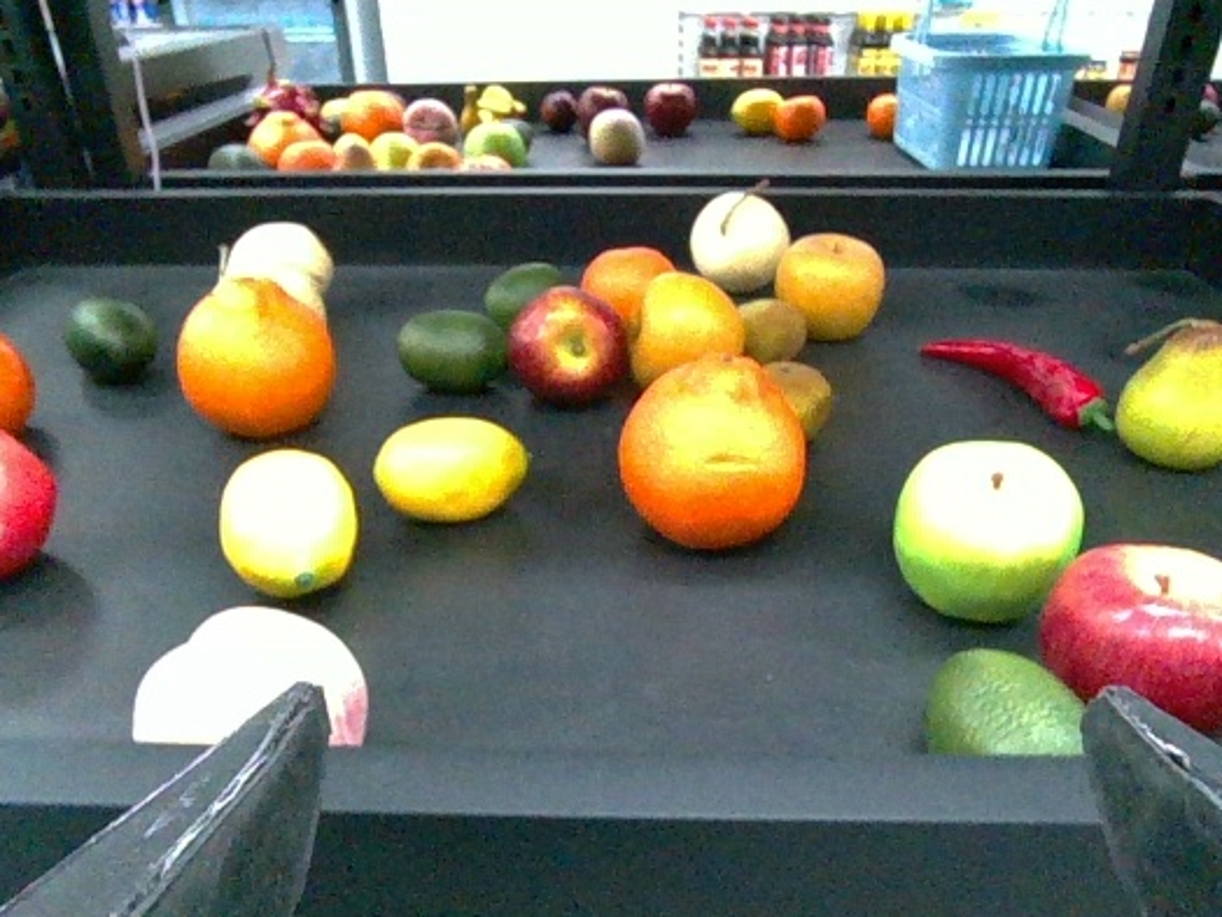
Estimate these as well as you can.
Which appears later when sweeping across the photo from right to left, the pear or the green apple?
the green apple

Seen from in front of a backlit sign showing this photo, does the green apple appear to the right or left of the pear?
left

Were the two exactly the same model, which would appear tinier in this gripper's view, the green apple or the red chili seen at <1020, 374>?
the red chili

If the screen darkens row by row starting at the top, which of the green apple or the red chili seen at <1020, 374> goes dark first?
the red chili

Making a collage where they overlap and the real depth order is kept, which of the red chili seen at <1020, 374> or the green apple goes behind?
the red chili

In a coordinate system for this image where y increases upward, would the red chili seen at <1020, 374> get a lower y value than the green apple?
no

